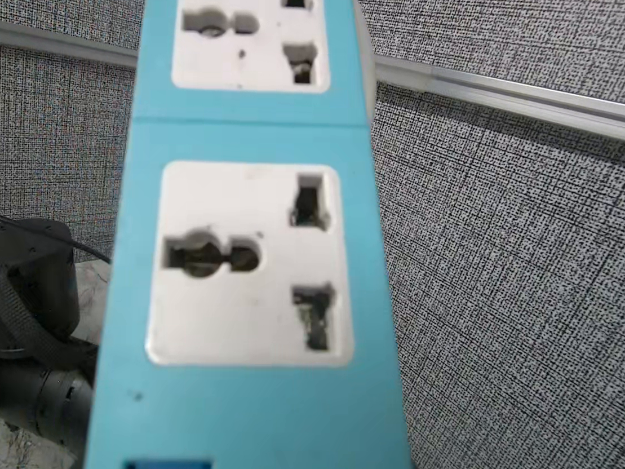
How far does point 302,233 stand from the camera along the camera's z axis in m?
0.071

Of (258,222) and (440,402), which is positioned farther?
(440,402)

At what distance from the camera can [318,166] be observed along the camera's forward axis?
0.076 metres

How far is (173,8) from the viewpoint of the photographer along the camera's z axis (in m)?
0.079

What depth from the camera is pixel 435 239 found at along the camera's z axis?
0.574 m

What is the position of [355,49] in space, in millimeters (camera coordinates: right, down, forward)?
(9, -39, 86)

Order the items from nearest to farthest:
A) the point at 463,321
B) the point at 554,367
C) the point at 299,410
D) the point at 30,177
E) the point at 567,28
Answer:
the point at 299,410, the point at 567,28, the point at 554,367, the point at 463,321, the point at 30,177

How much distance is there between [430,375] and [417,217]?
0.700 feet

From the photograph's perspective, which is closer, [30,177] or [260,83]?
[260,83]

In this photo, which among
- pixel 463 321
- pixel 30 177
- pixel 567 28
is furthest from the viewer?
pixel 30 177

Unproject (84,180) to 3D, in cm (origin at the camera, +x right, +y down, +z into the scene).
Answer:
(-47.7, -10.5, 71.2)

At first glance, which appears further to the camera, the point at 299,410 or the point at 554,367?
the point at 554,367

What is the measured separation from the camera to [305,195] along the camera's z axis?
0.250ft

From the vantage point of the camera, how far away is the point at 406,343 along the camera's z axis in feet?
2.030

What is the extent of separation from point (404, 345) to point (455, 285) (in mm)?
121

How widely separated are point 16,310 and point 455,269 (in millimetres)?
516

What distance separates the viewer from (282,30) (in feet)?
0.271

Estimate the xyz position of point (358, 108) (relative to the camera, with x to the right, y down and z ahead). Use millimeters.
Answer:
(9, -25, 82)

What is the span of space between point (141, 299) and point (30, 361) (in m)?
0.208

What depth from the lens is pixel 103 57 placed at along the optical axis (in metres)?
0.625

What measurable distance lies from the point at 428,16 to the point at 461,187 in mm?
221

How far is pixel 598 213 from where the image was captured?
0.460 metres
